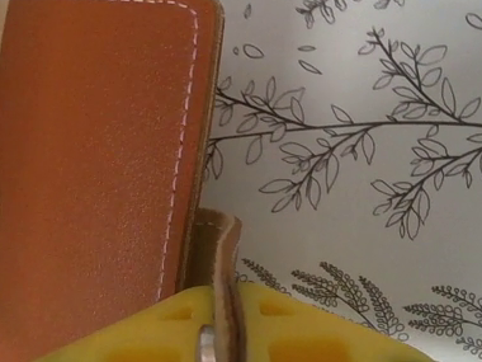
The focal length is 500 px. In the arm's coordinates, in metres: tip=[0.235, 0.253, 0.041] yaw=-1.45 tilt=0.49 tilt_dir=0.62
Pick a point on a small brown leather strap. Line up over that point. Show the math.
Small brown leather strap: pixel (218, 254)
Spot straight below the gripper: (253, 263)
Error right in the picture: about -0.001 m
Error up in the picture: about 0.010 m
Picture right, in the arm's axes = (cos(yaw), sin(yaw)) = (cos(-1.45), sin(-1.45)) = (0.121, -0.993)
Picture up, in the arm's axes = (-sin(yaw), cos(yaw)) = (0.993, 0.121)
Move = error right * picture right + error up * picture up = -0.001 * (0.121, -0.993) + 0.010 * (0.993, 0.121) = (0.010, 0.002) m
New position = tip + move = (0.235, 0.253) + (0.010, 0.002) = (0.245, 0.255) m
Distance to move = sqrt(0.010^2 + 0.002^2) = 0.010 m
Lined up before the move (within 0.02 m)? 0.010 < 0.02, so yes
